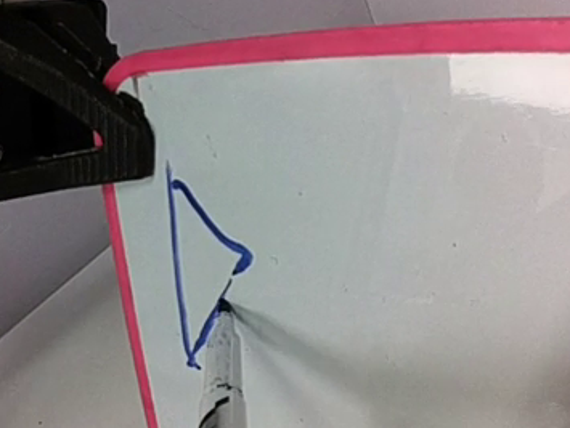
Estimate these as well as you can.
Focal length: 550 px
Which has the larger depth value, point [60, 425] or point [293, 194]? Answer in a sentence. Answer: When point [60, 425] and point [293, 194] are compared by camera distance, the farther is point [60, 425].
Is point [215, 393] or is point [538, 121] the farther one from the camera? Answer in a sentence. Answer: Measured from the camera, the farther of point [215, 393] and point [538, 121] is point [215, 393].
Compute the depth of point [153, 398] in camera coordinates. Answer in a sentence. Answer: Measured from the camera, point [153, 398] is 0.191 metres away.
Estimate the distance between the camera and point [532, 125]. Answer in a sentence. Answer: The camera depth at point [532, 125] is 0.087 metres.
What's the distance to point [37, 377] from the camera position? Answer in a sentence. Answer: Relative to the camera, point [37, 377] sits at a depth of 0.489 metres.
